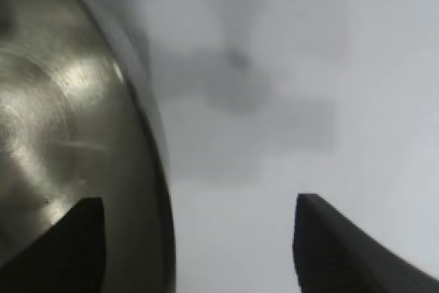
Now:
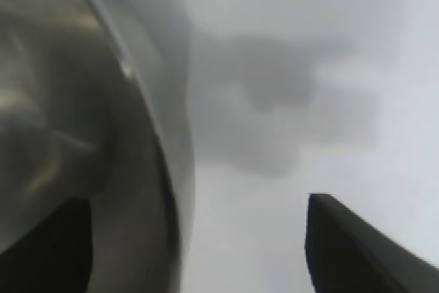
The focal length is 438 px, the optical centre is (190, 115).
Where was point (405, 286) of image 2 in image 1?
on the gripper
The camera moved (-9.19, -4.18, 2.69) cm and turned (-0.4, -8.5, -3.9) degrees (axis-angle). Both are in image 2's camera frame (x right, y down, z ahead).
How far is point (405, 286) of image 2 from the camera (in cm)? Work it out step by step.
In image 1: it moves with the camera, so can't triangulate
Depth ~ 7.5 cm
